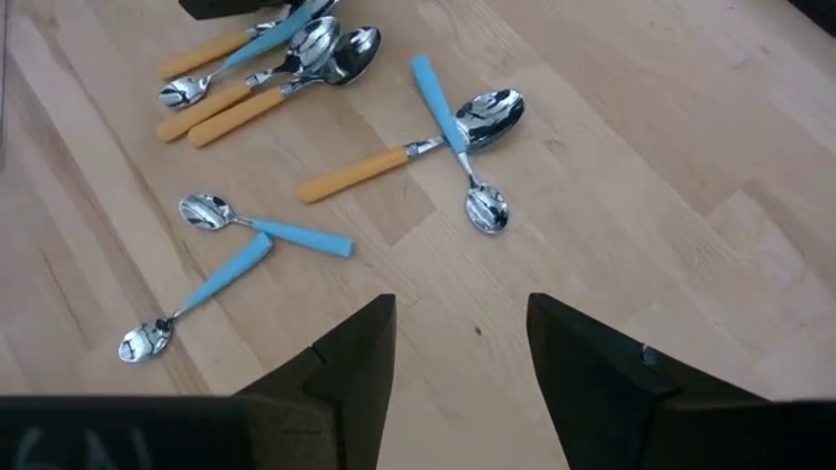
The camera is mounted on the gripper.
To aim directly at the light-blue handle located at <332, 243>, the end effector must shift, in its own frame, down.
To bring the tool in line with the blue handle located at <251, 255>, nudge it left.
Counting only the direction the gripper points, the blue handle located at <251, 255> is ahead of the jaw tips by 21.5 cm.
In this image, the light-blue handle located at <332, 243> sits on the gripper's left.
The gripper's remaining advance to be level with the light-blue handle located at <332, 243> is 20.9 cm.
